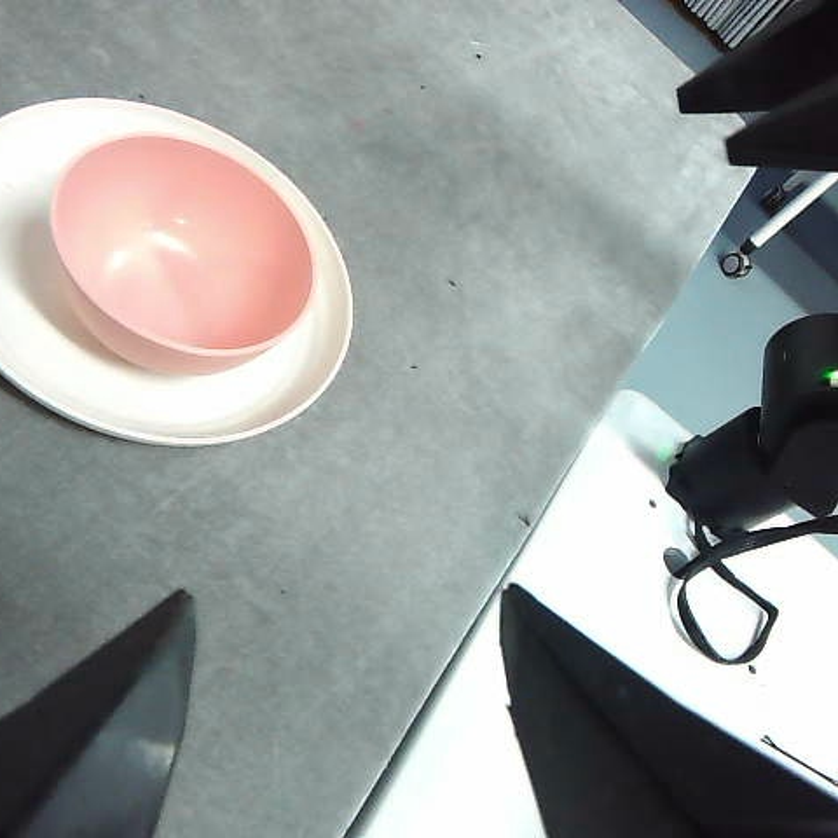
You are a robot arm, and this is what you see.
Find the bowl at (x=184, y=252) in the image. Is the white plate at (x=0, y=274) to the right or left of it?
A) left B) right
A
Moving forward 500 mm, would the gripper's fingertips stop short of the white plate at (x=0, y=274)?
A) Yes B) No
B
